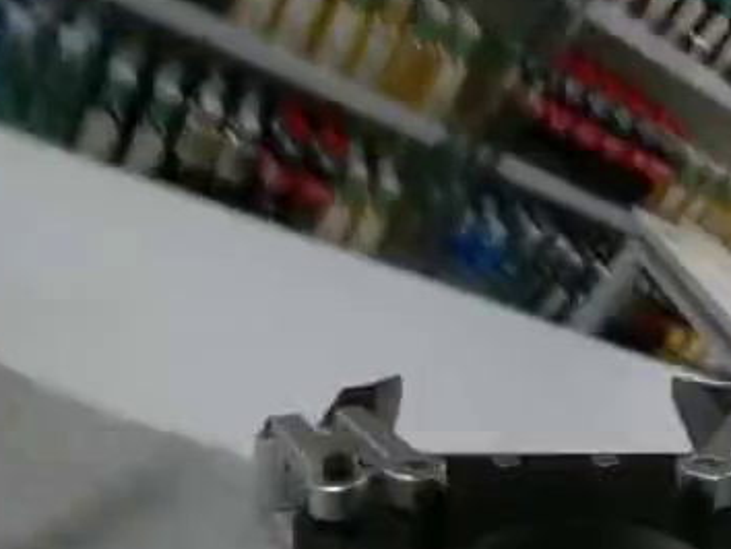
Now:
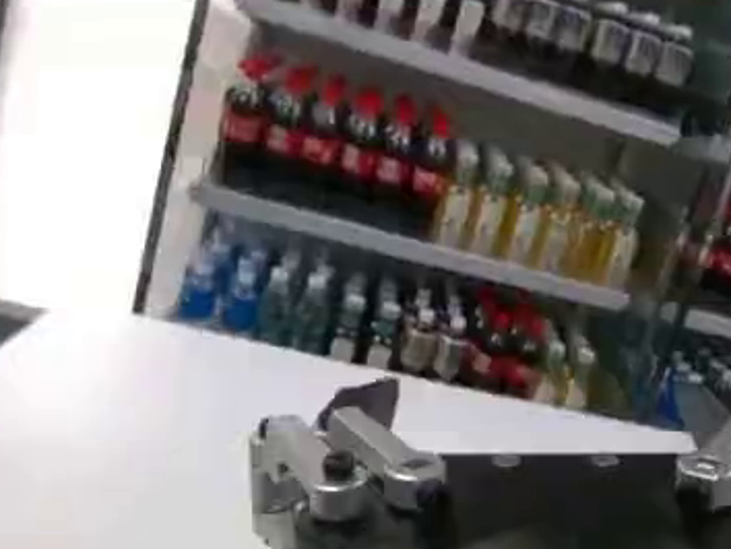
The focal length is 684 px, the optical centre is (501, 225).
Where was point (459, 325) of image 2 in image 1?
[252, 127]
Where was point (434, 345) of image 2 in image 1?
[219, 144]
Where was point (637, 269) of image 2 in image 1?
[459, 104]
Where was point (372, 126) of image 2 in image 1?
out of view
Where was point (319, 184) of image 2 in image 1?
out of view
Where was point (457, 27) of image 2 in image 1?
out of view
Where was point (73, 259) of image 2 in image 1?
out of view
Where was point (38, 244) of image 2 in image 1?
out of view
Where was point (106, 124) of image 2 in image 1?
out of view
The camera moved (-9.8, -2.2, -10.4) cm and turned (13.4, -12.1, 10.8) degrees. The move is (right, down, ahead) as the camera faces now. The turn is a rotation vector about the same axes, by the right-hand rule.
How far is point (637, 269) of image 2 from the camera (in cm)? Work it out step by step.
Same point in image 1: (459, 104)
Lens distortion: small
With the camera's turn undone = (459, 104) rotated by (-13.4, 12.1, -10.8) degrees = (597, 261)
Parallax in x = 597 − 637 = -40 px
Pixels from centre = 597 − 501 = 96 px
Depth = (focal length × move right − pixels from centre × move ahead) / parallax = (684 × (-9.8) − 96 × (-10.4)) / (-40) = (-6703.2 − (-998.4)) / (-40) = -5704.8 / (-40) = 142.6 cm
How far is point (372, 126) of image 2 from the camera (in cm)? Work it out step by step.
Same point in image 1: out of view, so can't triangulate
Depth by eye ≈ 129.8 cm
